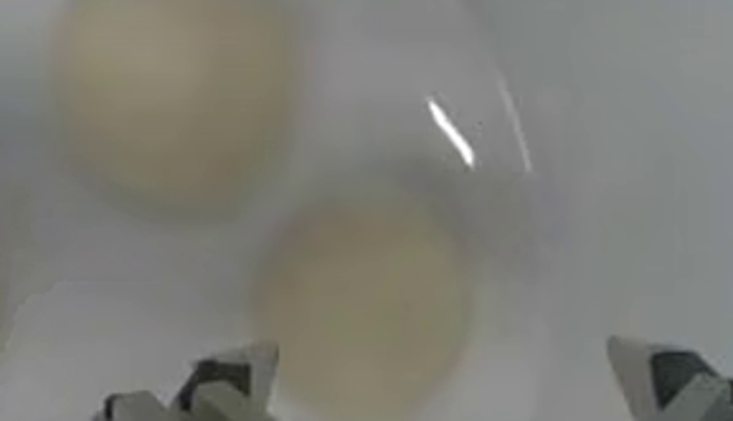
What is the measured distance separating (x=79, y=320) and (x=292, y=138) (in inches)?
3.68

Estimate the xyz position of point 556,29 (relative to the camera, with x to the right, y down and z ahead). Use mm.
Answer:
(81, -77, 346)

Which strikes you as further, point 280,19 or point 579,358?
point 579,358

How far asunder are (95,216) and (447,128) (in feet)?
0.44

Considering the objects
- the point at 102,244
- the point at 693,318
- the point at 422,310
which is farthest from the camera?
the point at 693,318

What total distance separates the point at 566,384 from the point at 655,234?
0.08 m

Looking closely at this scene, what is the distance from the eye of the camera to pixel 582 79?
35.1 cm

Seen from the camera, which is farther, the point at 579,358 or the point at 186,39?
the point at 579,358

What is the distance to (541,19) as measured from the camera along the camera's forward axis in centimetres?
34.3

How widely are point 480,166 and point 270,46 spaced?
0.313 ft

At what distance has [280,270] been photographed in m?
0.30

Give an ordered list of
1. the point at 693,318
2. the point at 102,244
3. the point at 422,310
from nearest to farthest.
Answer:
the point at 102,244
the point at 422,310
the point at 693,318

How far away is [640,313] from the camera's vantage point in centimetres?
36.2

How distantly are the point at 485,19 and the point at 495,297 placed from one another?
113 mm

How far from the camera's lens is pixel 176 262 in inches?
11.21

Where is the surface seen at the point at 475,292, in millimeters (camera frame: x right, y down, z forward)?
(43, 32, 329)

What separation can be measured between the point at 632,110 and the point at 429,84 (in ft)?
0.34

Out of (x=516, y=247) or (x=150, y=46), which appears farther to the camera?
(x=516, y=247)

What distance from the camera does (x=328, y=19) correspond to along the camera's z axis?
1.001ft

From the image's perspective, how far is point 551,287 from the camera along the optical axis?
34.3 centimetres

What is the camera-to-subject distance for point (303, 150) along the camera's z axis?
302 millimetres

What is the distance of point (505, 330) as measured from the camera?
33.4cm

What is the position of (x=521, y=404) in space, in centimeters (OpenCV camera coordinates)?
(6.3, 7.8, 33.7)
